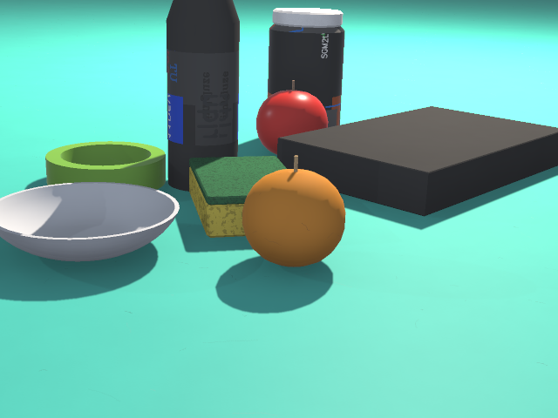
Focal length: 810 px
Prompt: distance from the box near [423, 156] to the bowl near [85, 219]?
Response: around 27.9 cm

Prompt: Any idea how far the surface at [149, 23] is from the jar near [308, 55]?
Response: around 144.2 cm

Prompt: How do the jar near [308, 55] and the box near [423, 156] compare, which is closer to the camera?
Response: the box

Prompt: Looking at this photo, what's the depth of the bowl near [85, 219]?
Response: around 57.8 cm

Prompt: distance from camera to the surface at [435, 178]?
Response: around 62.7 cm

